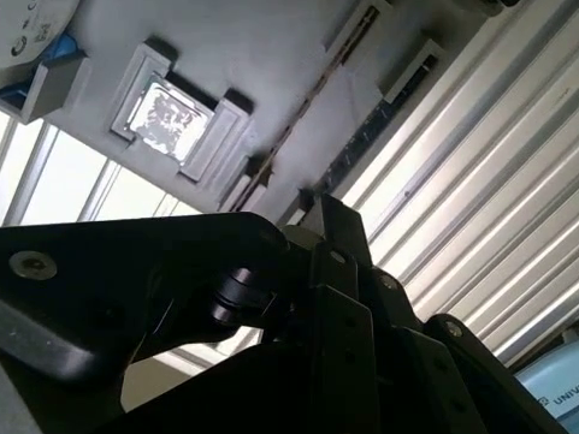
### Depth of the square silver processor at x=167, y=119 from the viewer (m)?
0.252 m

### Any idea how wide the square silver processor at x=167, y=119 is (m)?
0.037 m

